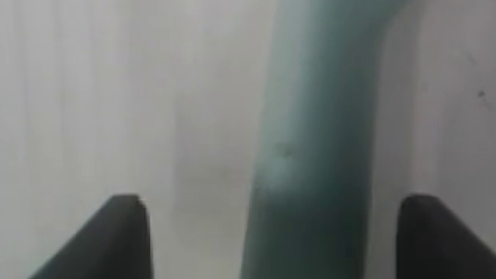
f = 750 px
Current distance from fingertips to the spot at (308, 166)?
1.7 centimeters in a straight line.

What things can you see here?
Two dark gripper fingertips, a long blurry grey-green object, a pale surface

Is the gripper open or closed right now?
The gripper looks open, with a wide gap between its two dark fingertips.

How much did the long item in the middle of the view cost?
I can't tell its price from the photo.

